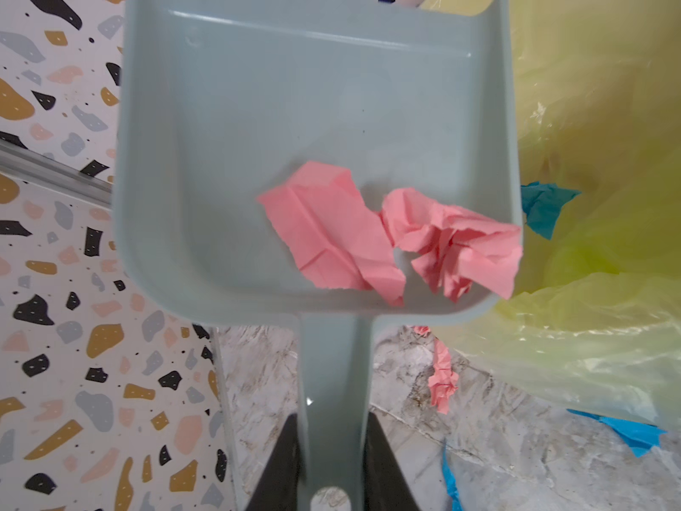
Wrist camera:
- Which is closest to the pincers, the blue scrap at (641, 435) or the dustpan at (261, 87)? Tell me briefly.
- The nearer one: the dustpan.
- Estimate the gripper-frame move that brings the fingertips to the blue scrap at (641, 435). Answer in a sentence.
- You'd move 12.1 inches right, 6.7 inches down and 4.6 inches forward.
